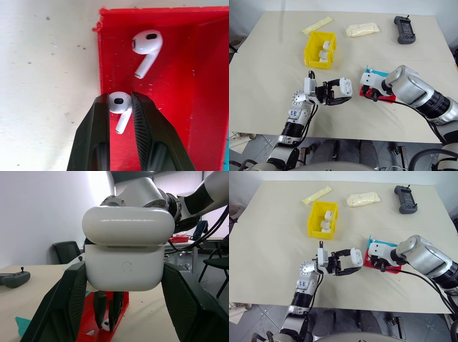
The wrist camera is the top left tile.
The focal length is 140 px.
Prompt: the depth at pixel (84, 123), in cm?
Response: 7.0

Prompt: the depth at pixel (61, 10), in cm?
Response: 9.7

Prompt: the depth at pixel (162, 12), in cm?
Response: 6.8

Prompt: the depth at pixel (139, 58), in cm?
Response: 10.4

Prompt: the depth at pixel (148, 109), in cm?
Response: 7.2

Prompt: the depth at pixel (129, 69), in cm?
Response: 10.7

